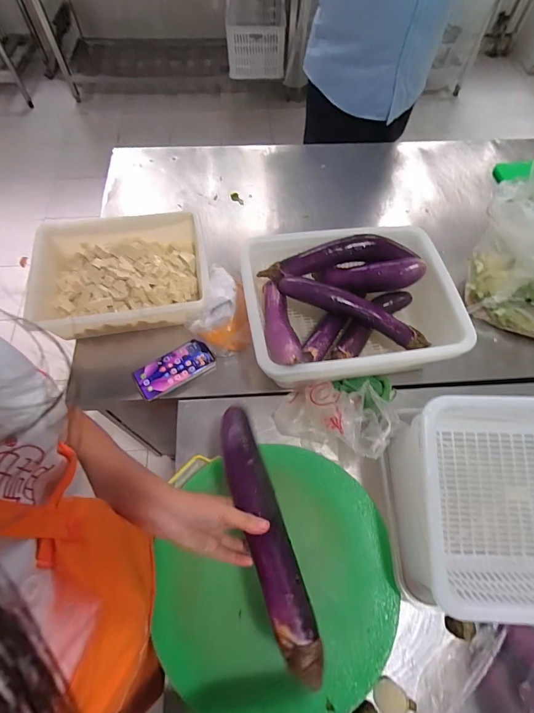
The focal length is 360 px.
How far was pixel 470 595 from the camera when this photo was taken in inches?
18.29

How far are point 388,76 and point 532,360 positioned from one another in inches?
35.11

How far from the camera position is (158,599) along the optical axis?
1.787 feet

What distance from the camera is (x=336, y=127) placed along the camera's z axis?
1.246m

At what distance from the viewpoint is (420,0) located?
88.1 cm

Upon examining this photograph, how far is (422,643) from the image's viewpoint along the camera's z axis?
554mm

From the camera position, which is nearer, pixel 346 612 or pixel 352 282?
pixel 346 612

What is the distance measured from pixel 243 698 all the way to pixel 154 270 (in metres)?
0.751

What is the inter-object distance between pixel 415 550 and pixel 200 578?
0.336m

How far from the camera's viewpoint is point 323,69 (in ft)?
3.729

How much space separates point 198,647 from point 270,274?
0.643 metres

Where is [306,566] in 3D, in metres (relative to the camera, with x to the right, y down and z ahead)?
(0.060, 0.319, 0.547)

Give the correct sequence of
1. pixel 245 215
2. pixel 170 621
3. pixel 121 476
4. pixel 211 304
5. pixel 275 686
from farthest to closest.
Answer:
1. pixel 245 215
2. pixel 211 304
3. pixel 170 621
4. pixel 275 686
5. pixel 121 476

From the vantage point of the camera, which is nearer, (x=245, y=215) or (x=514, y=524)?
(x=514, y=524)

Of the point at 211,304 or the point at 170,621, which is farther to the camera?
the point at 211,304

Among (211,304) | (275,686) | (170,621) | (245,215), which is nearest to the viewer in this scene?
(275,686)

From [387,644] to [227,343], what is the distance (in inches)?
22.01

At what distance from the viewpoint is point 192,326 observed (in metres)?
0.713

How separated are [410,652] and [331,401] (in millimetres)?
393

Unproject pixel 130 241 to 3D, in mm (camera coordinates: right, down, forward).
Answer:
(-309, -260, 814)

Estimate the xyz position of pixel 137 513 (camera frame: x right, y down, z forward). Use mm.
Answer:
(-149, 180, 414)

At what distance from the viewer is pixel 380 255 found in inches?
28.52

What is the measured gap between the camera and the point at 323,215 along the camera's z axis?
0.983 metres
